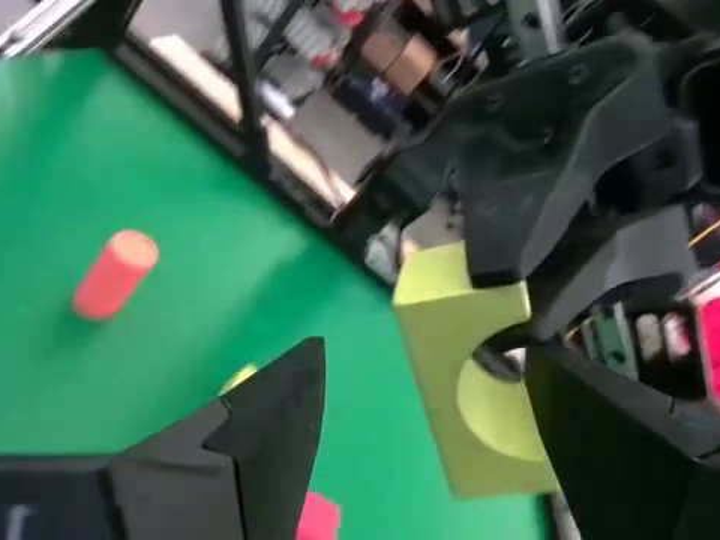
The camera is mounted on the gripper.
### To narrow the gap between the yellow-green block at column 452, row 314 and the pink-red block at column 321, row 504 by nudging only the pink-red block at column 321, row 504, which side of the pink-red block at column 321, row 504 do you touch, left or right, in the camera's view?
Left.

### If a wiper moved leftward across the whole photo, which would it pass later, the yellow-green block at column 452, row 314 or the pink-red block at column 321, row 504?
The pink-red block.

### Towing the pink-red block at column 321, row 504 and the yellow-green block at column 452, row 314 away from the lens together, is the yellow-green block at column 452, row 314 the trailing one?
Yes.

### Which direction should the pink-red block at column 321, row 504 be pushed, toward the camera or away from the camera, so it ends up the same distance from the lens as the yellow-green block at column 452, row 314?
Toward the camera.

